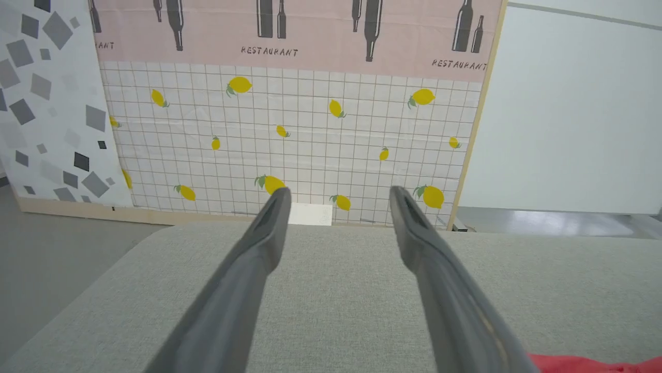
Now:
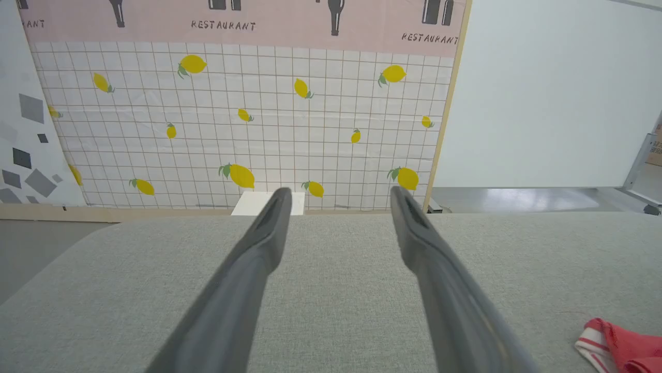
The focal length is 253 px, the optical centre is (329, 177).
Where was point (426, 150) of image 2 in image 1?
[452, 170]
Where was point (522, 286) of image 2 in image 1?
[545, 301]
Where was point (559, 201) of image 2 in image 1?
[590, 227]
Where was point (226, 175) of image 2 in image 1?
[261, 185]
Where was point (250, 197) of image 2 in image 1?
hidden
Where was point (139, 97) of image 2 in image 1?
[190, 112]
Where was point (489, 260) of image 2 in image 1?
[514, 276]
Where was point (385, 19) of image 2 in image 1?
[416, 47]
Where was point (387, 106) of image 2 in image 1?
[416, 127]
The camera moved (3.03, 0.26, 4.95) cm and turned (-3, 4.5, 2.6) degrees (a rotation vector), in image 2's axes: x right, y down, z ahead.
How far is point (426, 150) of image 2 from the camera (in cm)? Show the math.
In image 1: (452, 170)
Lens distortion: small
Without the rotation = (452, 170) rotated by (3, -4.5, -2.6) degrees = (428, 152)
Shift in x = 428 − 426 = 2 px, too small to triangulate
Depth ≈ 88.5 cm
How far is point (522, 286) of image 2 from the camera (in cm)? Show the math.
In image 1: (545, 301)
Lens distortion: too large to triangulate
Depth ≈ 27.0 cm
